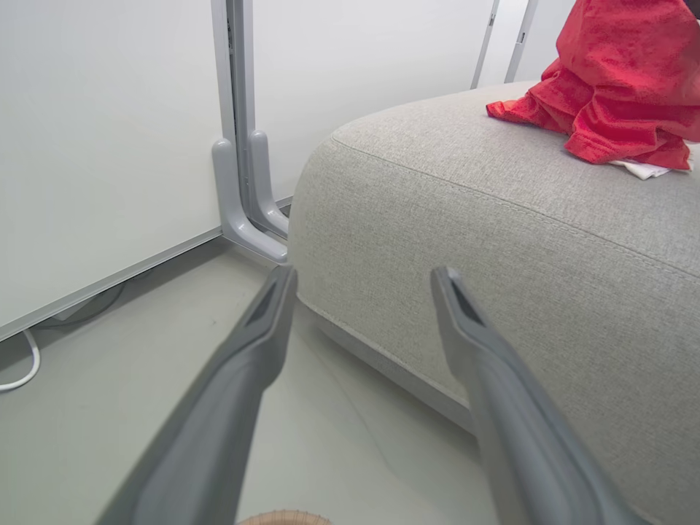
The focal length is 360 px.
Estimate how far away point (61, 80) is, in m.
0.385
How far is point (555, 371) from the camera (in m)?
0.299
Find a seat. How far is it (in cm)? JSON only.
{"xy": [564, 292], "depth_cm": 27.7}
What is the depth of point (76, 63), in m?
0.390
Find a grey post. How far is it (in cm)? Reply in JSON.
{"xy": [241, 110], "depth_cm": 62.1}
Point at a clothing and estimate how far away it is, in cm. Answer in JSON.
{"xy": [631, 95], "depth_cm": 30.8}
